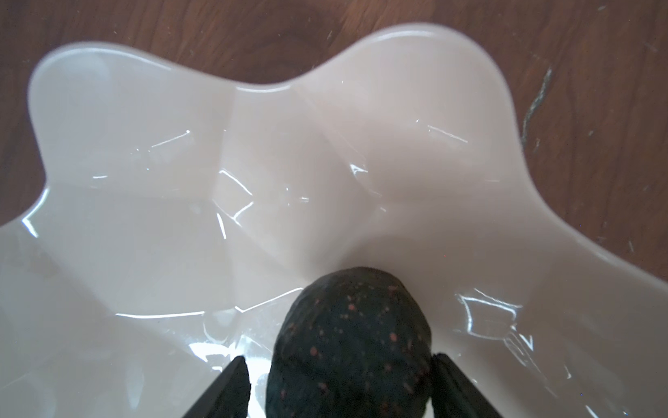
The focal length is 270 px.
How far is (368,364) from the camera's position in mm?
80

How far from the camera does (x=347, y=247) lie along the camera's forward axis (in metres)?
0.122

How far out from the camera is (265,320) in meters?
0.131

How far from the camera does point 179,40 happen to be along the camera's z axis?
0.142 m

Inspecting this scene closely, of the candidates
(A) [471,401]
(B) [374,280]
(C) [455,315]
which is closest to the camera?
(A) [471,401]

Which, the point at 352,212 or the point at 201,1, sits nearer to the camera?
the point at 352,212

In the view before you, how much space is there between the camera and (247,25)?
0.449 feet

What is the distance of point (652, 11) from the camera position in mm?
112

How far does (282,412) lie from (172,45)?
0.162 m

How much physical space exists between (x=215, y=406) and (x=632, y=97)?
18.9 cm

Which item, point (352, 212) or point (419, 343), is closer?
point (419, 343)

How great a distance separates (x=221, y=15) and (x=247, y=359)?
159mm

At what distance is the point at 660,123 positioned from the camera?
0.372 feet

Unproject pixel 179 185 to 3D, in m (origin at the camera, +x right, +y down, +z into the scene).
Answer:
(-0.070, -0.010, 0.127)

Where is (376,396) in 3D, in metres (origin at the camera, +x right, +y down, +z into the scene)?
(0.012, 0.050, 0.077)

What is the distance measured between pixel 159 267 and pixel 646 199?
21.8 cm

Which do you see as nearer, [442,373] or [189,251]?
[442,373]

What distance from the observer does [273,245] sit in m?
0.126

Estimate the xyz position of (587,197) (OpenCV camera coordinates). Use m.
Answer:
(0.112, -0.005, 0.118)

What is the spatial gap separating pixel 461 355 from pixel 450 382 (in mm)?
59

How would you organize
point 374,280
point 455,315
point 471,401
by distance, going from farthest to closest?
point 455,315
point 374,280
point 471,401

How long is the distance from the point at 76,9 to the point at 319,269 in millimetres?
183

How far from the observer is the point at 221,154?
12.8cm
